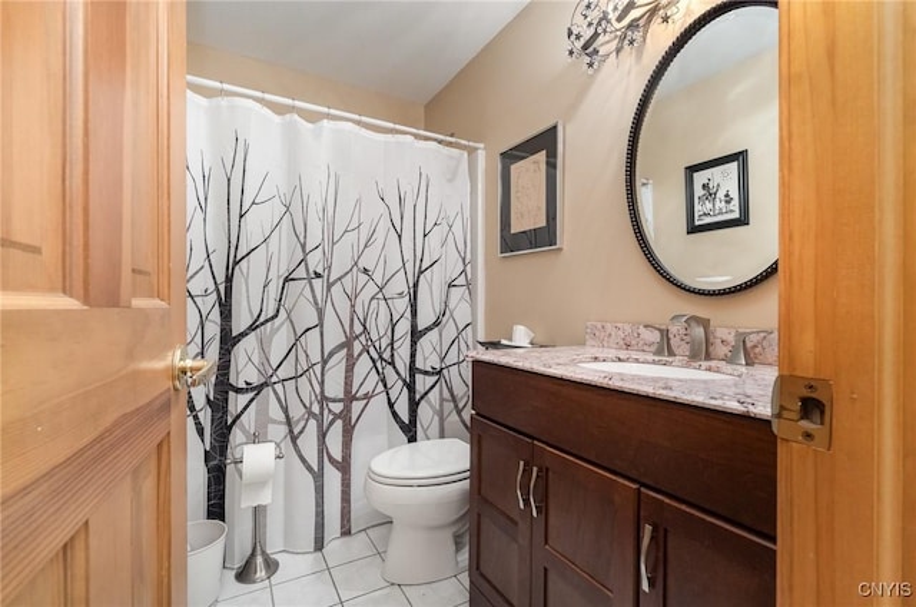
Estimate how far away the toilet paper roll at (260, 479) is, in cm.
149.8
